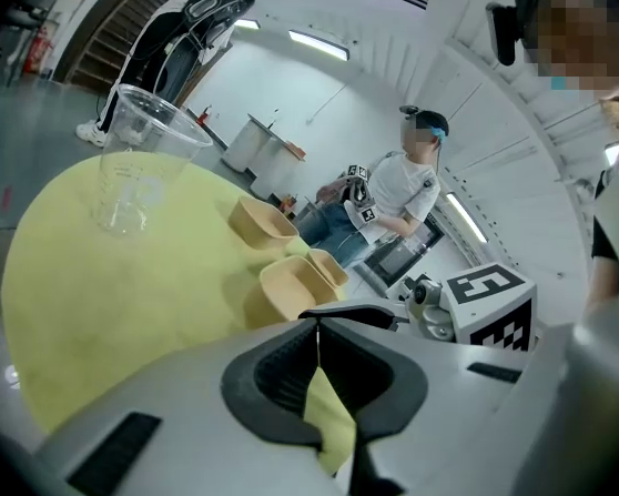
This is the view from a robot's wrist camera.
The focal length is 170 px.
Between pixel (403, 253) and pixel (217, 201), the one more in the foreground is pixel (217, 201).
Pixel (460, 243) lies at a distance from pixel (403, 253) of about 5.0 feet.
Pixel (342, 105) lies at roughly 6.4 feet from the camera.
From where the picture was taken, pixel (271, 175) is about 6.3 feet away.
